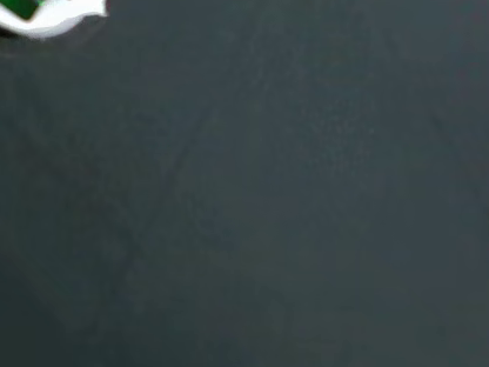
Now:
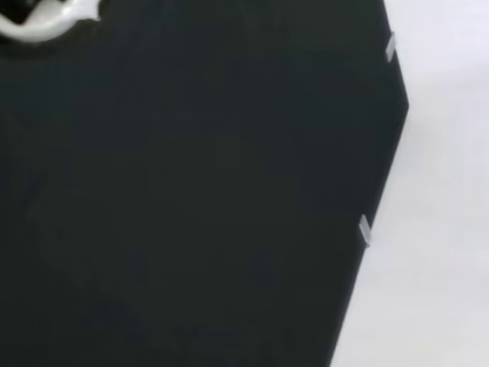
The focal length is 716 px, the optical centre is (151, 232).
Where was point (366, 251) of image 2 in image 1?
out of view
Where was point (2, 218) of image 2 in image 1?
[123, 248]
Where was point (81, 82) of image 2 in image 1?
[187, 101]
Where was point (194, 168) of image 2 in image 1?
[321, 176]
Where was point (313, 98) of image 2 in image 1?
[444, 85]
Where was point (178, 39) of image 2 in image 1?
[284, 43]
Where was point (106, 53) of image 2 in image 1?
[209, 68]
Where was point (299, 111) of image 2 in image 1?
[430, 101]
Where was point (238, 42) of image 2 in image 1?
[350, 38]
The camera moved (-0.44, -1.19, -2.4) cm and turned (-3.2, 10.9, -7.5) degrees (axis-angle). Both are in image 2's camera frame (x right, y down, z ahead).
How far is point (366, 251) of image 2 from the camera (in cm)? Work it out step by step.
Same point in image 1: out of view, so can't triangulate
Estimated depth ≈ 90.7 cm
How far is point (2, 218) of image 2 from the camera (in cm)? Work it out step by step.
Same point in image 1: (123, 248)
Lens distortion: small
With the camera's turn undone = (123, 248) rotated by (3.2, -10.9, 7.5) degrees = (-15, 195)
Disparity in y = 195 − 218 = -23 px
Pixels from centre = 195 − 232 = -37 px
Depth = (focal length × move down − pixels from centre × move ahead) ÷ disparity = (716 × (-1.19) − (-37) × (-2.4)) ÷ (-23) = (-852.04 − 88.8) ÷ (-23) = -940.84 ÷ (-23) = 40.9 cm
